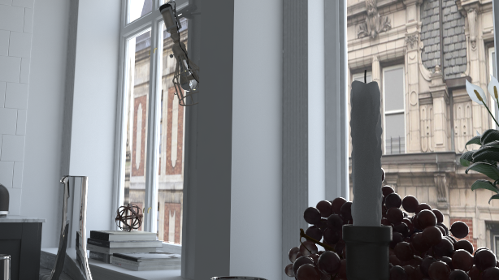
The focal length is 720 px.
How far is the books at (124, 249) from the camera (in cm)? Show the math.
Endpoints: (87, 247), (156, 250)
True size: about 35.9 cm
Size in pixels = sqrt((156 - 87)^2 + (250 - 247)^2) = 69 px
Distance from the camera = focal length * true size / size in pixels = 720 * 35.9 / 69 = 374.6 cm
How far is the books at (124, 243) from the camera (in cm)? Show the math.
Endpoints: (87, 243), (161, 242)
True size: about 38.2 cm
Size in pixels = sqrt((161 - 87)^2 + (243 - 242)^2) = 74 px
Distance from the camera = focal length * true size / size in pixels = 720 * 38.2 / 74 = 371.7 cm
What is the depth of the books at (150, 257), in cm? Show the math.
Endpoints: (111, 258), (181, 255)
True size: about 33.3 cm
Size in pixels = sqrt((181 - 111)^2 + (258 - 255)^2) = 70 px
Distance from the camera = focal length * true size / size in pixels = 720 * 33.3 / 70 = 342.5 cm
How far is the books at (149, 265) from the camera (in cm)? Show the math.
Endpoints: (111, 264), (180, 262)
True size: about 32.9 cm
Size in pixels = sqrt((180 - 111)^2 + (264 - 262)^2) = 69 px
Distance from the camera = focal length * true size / size in pixels = 720 * 32.9 / 69 = 343.3 cm
